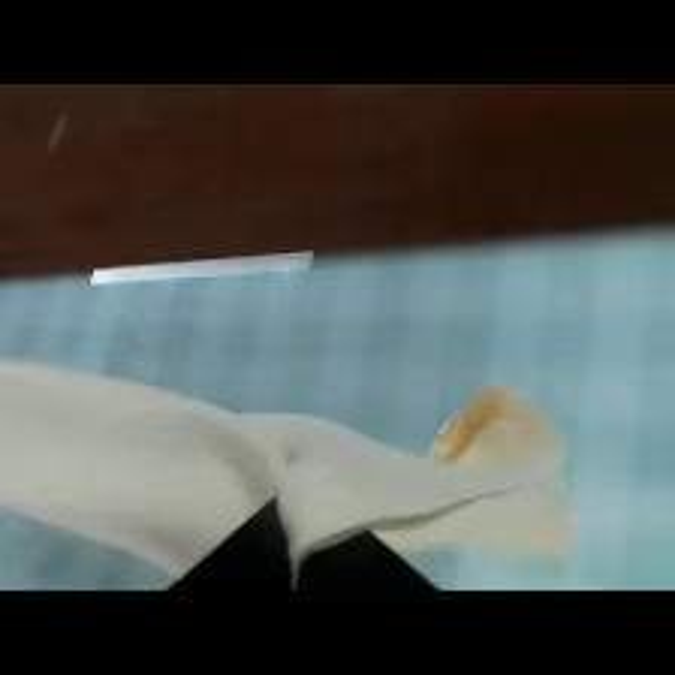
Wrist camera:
Measured from the camera, the spot at pixel (375, 543) is fifteen centimetres away.
The spot at pixel (248, 549) lies at roughly fifteen centimetres from the camera.
Seen from the camera, the spot at pixel (405, 571) lies at a depth of fourteen centimetres.
The picture puts the spot at pixel (254, 540) at a depth of sixteen centimetres.
From the spot at pixel (375, 543) to the spot at pixel (248, 549) it is three centimetres.
A straight line from the spot at pixel (405, 571) to the spot at pixel (254, 540) would be four centimetres long.
